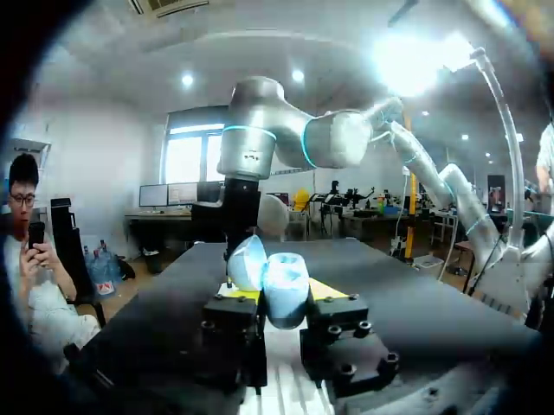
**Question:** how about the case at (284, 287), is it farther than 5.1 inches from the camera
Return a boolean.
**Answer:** false

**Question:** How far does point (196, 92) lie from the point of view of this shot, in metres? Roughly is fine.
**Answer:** Roughly 2.08 metres from the viewpoint.

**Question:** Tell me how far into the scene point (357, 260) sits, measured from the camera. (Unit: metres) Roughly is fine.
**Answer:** 0.50 metres from the camera.

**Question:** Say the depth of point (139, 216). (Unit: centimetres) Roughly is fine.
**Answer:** 181 centimetres or so.

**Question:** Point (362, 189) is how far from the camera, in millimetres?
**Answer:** Its depth is about 2817 millimetres.

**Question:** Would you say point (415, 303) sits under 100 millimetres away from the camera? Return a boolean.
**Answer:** false

